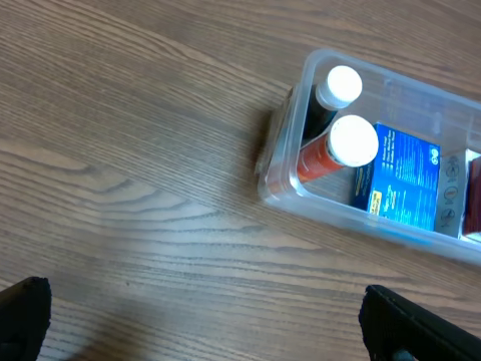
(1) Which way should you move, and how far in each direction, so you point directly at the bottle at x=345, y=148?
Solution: Right by 3.5 inches; up by 0.0 inches
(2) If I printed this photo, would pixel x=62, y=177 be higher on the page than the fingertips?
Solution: Yes
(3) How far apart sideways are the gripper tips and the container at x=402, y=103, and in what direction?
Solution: Right by 7.4 inches
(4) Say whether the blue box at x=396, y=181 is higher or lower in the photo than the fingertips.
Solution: Higher
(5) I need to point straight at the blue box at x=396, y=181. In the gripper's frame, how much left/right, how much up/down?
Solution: Right by 7.8 inches; down by 2.9 inches
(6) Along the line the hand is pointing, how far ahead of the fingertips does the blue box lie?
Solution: 9.0 inches
